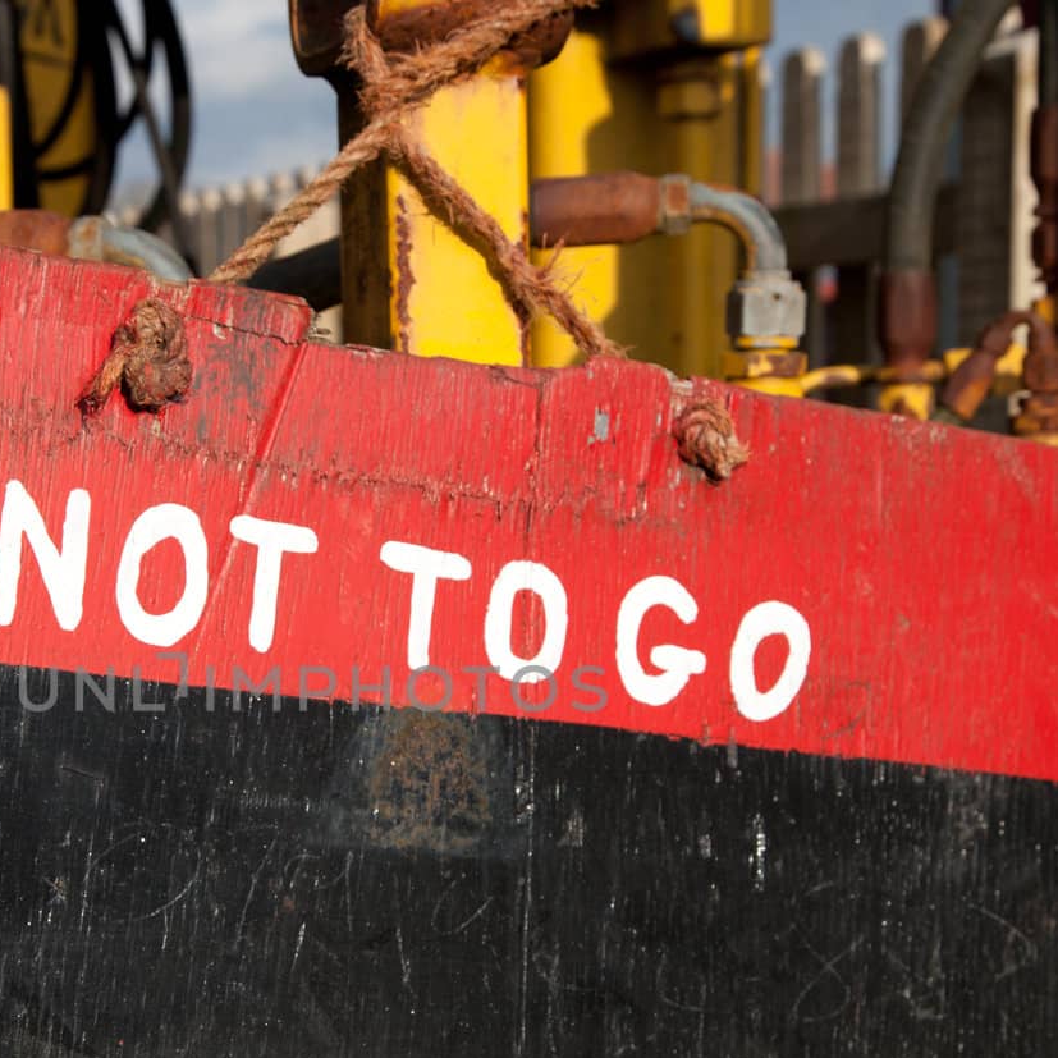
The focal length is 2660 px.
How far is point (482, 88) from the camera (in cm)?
75.1
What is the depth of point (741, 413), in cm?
73.4
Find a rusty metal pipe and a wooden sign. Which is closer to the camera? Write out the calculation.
Rusty metal pipe: at (677, 214), depth ≈ 83.5 cm
Wooden sign: at (227, 743), depth ≈ 68.6 cm
Comparison: 68.6 < 83.5
Closer to the camera: wooden sign
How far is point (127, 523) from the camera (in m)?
0.678
